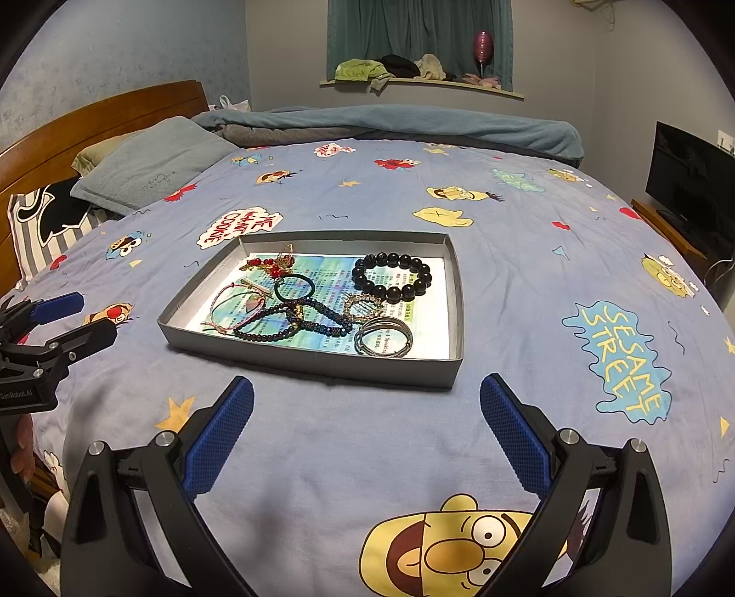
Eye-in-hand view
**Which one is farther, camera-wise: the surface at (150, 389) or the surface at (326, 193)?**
the surface at (326, 193)

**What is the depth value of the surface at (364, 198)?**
528 millimetres

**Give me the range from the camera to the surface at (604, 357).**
201 millimetres

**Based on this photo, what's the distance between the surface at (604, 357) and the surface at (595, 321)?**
51 millimetres

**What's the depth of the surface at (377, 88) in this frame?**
1739 millimetres

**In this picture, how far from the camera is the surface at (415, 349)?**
238 millimetres

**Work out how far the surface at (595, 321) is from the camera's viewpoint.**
235 millimetres

